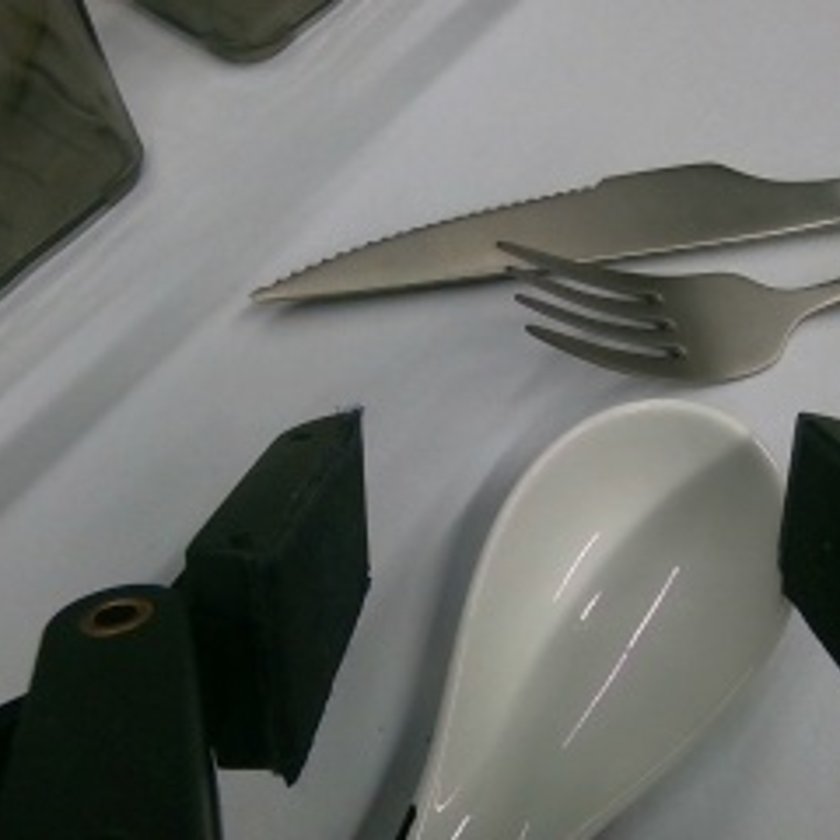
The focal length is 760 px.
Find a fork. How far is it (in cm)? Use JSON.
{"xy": [694, 327], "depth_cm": 14.2}
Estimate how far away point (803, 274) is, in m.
0.153
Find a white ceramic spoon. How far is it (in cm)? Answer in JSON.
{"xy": [628, 610], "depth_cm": 10.3}
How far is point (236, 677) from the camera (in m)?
0.067
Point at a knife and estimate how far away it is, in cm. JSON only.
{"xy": [663, 211], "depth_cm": 15.3}
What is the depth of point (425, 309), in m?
0.141
